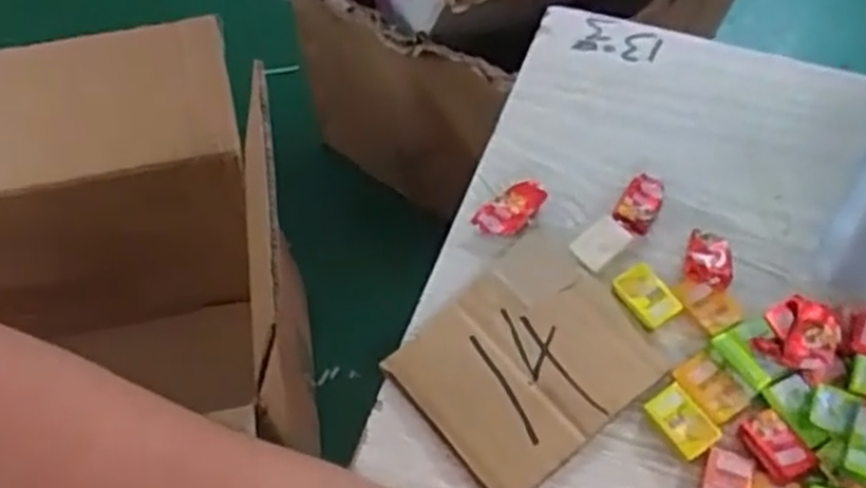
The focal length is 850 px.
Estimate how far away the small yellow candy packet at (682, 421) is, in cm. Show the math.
Endpoints: (658, 393), (707, 450)
True size ~ 2.9 cm
Size in the image = sqrt((707 - 658)**2 + (450 - 393)**2) = 75 px
Distance from the camera = focal length * true size / size in the image = 850 * 2.9 / 75 = 32.9 cm
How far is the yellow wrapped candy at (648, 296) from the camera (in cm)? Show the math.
Endpoints: (625, 270), (668, 320)
True size ~ 2.7 cm
Size in the image = sqrt((668 - 625)**2 + (320 - 270)**2) = 66 px
Distance from the camera = focal length * true size / size in the image = 850 * 2.7 / 66 = 34.8 cm
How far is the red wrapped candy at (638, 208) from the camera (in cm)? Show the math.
Endpoints: (656, 178), (625, 228)
True size ~ 2.6 cm
Size in the image = sqrt((656 - 625)**2 + (228 - 178)**2) = 59 px
Distance from the camera = focal length * true size / size in the image = 850 * 2.6 / 59 = 37.5 cm
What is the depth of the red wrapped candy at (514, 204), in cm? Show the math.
Endpoints: (481, 231), (544, 188)
True size ~ 3.4 cm
Size in the image = sqrt((544 - 481)**2 + (231 - 188)**2) = 76 px
Distance from the camera = focal length * true size / size in the image = 850 * 3.4 / 76 = 38.0 cm
